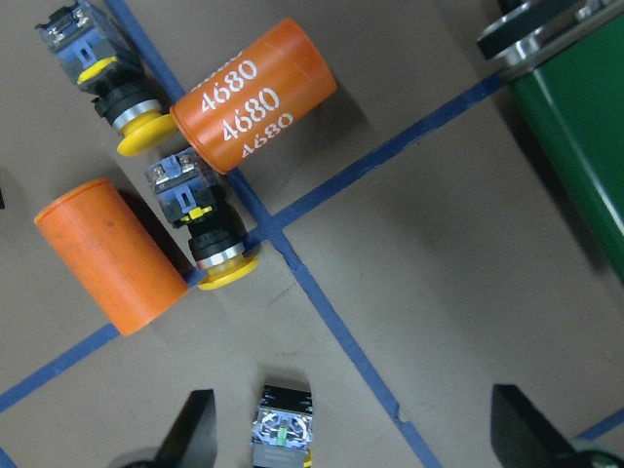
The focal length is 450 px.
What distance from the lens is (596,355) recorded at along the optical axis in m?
0.297

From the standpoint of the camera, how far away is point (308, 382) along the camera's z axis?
300mm

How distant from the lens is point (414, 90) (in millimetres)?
270

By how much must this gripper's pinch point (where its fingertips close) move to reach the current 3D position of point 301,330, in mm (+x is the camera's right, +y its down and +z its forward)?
(-21, 4, 133)

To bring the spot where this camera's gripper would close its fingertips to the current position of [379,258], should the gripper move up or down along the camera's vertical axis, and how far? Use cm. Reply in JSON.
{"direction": "up", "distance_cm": 4.3}

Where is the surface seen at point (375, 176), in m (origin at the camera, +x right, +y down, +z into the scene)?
(0.038, -0.036, 0.278)

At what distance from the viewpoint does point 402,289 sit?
0.290 m

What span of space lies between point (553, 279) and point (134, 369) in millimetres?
276

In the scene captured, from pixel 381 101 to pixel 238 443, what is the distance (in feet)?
0.792

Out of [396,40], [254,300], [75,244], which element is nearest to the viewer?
[75,244]

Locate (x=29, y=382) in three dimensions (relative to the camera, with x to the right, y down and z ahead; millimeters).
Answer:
(-187, 96, 295)

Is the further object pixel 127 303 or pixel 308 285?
pixel 308 285

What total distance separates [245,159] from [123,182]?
7.7 centimetres

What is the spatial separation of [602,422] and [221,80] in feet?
1.076

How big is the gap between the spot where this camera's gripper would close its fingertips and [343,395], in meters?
0.149

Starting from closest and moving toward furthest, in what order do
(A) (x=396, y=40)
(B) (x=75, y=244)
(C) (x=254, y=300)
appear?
1. (B) (x=75, y=244)
2. (A) (x=396, y=40)
3. (C) (x=254, y=300)

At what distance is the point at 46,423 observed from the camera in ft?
0.983

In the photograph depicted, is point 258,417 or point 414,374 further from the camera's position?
point 414,374

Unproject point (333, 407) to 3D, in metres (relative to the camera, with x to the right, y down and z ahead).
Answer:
(0.013, 0.115, 0.303)

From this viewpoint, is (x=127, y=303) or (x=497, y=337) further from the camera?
(x=497, y=337)

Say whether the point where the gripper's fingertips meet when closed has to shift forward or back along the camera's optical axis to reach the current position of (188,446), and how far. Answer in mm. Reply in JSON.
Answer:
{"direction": "back", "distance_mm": 45}

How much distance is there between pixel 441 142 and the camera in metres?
0.275

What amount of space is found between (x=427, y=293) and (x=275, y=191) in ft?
0.384

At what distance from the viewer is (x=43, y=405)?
29.8cm

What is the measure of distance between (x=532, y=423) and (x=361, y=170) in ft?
0.606

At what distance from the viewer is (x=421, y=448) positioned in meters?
0.307

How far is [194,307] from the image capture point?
0.291 metres
